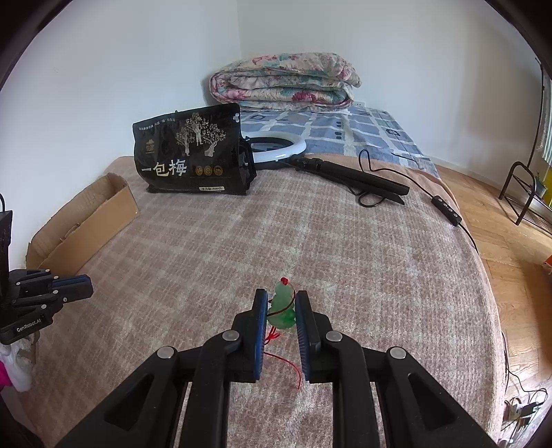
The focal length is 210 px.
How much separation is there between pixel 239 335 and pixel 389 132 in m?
0.917

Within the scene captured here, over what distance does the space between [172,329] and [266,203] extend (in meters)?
0.219

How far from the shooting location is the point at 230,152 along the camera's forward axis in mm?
297

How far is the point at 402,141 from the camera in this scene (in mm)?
630

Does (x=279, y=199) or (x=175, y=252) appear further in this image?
(x=279, y=199)

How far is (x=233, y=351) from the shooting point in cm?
6.8

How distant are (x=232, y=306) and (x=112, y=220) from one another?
26.1 centimetres

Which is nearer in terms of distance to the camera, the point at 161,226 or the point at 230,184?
the point at 161,226

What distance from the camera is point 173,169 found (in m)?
0.335

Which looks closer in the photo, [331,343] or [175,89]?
[331,343]

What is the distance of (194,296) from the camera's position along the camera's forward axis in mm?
210

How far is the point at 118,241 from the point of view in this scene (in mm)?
279

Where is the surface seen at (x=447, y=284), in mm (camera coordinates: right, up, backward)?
(205, -55, -191)

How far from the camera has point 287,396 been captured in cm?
13.8

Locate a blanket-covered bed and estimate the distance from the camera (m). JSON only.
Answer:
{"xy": [310, 241], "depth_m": 0.261}

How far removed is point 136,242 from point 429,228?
17.60 inches

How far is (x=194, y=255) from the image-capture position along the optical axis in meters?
0.251

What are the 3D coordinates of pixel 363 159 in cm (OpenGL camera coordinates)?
(19.4, 18.2, -43.1)
